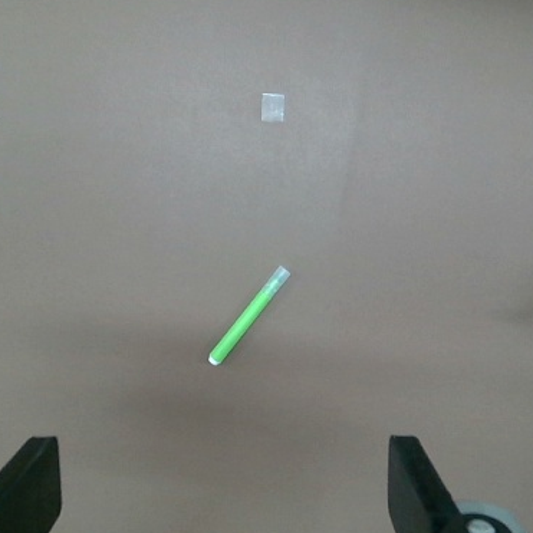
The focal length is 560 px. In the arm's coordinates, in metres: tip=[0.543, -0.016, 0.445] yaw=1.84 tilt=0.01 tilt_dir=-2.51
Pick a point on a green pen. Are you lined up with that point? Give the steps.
Green pen: pixel (250, 318)
Going straight down, the gripper lands at: (253, 263)
Gap right in the picture ≈ -0.005 m
Gap up in the picture ≈ -0.059 m
Picture right, in the arm's axes = (cos(yaw), sin(yaw)) = (cos(1.84), sin(1.84)) = (-0.266, 0.964)
Picture up, in the arm's axes = (-sin(yaw), cos(yaw)) = (-0.964, -0.266)
Move = gap right × picture right + gap up × picture up = -0.005 × (-0.266, 0.964) + (-0.059) × (-0.964, -0.266) = (0.058, 0.011) m
Target = tip + move = (0.543, -0.016) + (0.058, 0.011) = (0.601, -0.005) m
Length of the move = √(0.058² + 0.011²) = 0.059 m
Lined up (within 0.02 m)? 0.059 ≥ 0.02, so no
